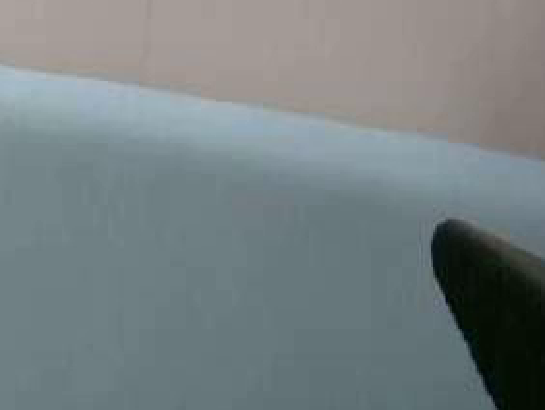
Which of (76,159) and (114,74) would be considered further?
(114,74)

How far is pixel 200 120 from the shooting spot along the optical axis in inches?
26.12

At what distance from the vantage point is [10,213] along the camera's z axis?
2.032 feet

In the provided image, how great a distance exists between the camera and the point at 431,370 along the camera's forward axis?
2.487ft

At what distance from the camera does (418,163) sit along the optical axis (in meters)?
0.71

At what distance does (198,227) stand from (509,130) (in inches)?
17.58

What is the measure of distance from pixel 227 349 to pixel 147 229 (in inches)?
5.44

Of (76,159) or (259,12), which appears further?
(259,12)

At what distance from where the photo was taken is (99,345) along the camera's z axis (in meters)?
0.67

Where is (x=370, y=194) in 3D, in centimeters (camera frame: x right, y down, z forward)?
(9.8, -0.7, 69.8)

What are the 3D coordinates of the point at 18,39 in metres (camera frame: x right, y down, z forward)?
(-0.309, -0.153, 0.720)

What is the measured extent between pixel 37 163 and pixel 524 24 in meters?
0.61

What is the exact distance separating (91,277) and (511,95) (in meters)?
0.56

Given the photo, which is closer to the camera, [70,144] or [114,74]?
[70,144]

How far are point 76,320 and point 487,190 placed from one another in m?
0.46

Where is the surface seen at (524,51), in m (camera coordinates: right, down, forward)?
(0.305, -0.142, 0.868)

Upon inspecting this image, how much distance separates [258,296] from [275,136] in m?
0.13

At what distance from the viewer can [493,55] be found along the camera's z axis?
861 millimetres

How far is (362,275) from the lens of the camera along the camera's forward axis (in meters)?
0.71

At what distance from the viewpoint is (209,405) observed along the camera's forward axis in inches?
27.95

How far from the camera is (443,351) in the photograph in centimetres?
75.5
